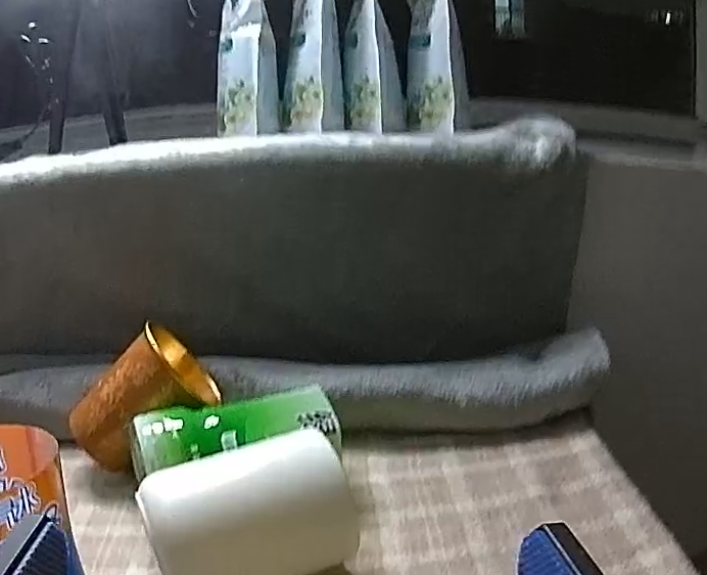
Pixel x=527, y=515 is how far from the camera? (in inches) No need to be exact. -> ~14in
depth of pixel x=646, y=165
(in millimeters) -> ~456mm
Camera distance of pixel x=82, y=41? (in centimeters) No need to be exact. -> ~47cm
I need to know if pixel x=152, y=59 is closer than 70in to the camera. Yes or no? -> Yes
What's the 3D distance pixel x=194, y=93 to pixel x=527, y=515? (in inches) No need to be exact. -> ~42in
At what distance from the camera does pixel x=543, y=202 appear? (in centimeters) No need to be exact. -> ~45cm
